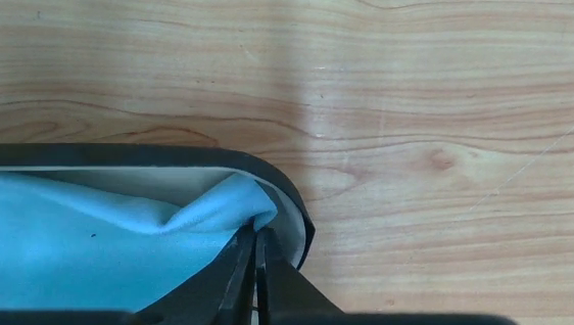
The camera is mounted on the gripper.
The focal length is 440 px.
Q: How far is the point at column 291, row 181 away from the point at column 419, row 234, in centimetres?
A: 5.3 centimetres
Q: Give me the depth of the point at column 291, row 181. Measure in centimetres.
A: 15.8 centimetres
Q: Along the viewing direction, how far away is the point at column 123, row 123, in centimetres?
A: 15.0 centimetres
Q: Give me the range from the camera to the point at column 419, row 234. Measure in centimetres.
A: 16.7 centimetres
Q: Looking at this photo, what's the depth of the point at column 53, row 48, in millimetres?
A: 142 millimetres
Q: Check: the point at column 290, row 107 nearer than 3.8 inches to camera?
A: no
